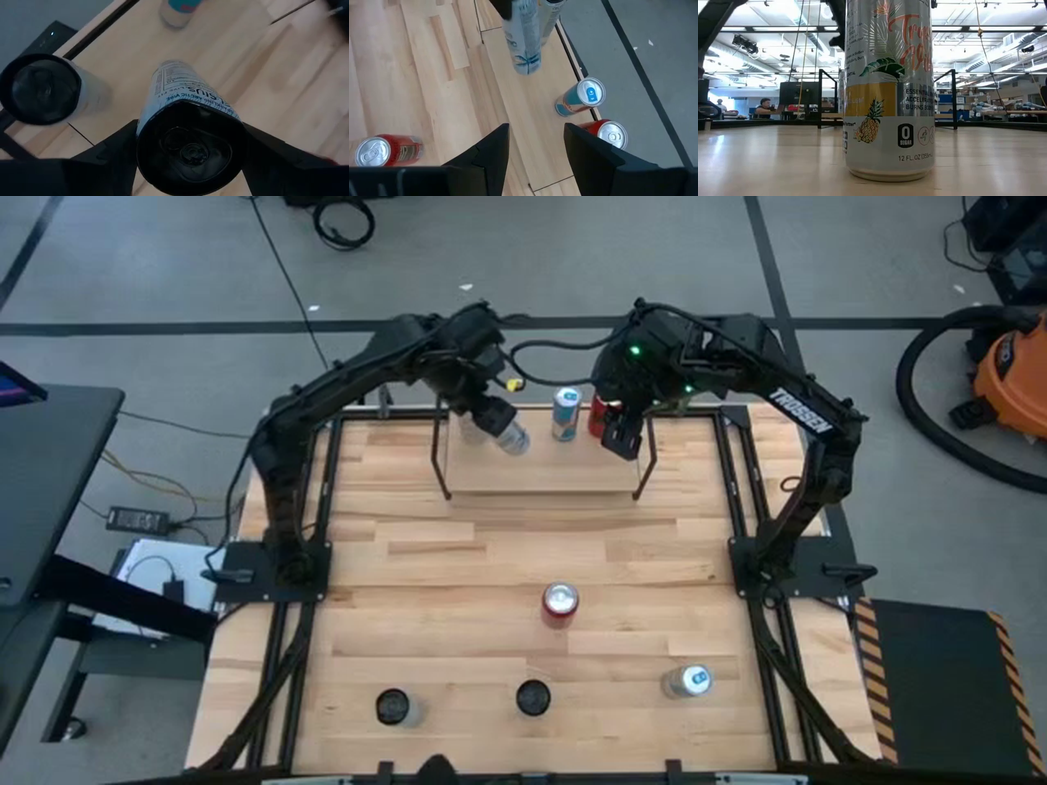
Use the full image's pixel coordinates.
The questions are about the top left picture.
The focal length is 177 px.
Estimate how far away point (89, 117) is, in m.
0.279
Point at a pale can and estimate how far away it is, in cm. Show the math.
Position in the image: (187, 103)
Edges: (142, 175), (220, 98)
Size in the image = sqrt((220 - 142)^2 + (175 - 98)^2) = 110 px
Actual size: about 5.4 cm
Depth = focal length * actual size / size in the image = 177 * 5.4 / 110 = 8.7 cm
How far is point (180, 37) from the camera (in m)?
0.311
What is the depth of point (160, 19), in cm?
30.3
